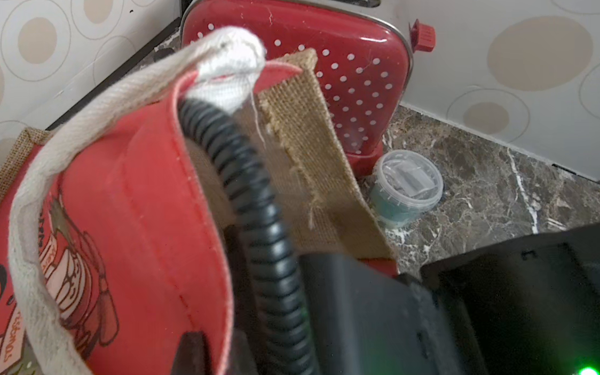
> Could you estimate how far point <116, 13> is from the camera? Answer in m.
0.495 m
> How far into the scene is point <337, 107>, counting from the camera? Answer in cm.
40.8 cm
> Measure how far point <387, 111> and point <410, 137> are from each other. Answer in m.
0.157 m
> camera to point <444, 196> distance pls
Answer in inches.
20.2 in
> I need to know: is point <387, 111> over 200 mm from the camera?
Yes
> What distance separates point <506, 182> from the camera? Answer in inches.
21.5 in
